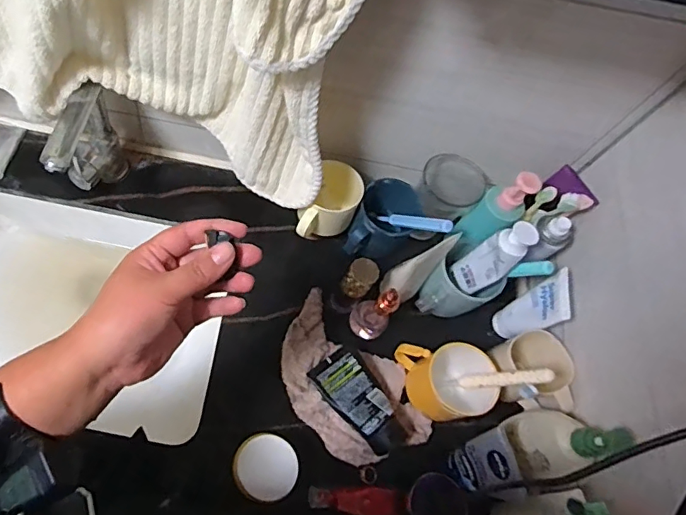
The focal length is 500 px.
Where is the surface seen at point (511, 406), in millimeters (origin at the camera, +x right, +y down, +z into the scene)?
(209, 190, 707)

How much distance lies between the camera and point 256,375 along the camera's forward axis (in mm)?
669

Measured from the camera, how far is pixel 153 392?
749 mm

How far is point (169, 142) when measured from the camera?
738mm

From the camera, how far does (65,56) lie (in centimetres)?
51.2

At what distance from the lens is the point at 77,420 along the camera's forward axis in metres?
0.325

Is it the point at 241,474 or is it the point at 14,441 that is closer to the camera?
the point at 14,441

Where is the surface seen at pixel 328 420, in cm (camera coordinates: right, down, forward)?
(-2.1, 20.1, 63.9)

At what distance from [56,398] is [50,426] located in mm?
20

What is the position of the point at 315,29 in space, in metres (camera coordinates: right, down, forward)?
(-0.025, -0.195, 0.428)

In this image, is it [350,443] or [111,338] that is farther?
[350,443]

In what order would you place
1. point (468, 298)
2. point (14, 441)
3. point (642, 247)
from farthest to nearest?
1. point (468, 298)
2. point (642, 247)
3. point (14, 441)

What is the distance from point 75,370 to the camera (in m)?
0.314

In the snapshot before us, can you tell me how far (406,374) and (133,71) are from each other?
0.519 metres

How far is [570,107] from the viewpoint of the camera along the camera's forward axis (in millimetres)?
653

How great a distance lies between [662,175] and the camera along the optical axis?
0.620 metres

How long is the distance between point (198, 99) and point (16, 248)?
42.0 centimetres

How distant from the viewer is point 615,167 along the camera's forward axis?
0.682m

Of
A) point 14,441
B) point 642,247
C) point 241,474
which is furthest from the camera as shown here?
point 642,247

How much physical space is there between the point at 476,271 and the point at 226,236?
405 millimetres

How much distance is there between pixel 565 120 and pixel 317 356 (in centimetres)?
42.6

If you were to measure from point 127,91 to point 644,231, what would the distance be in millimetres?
620
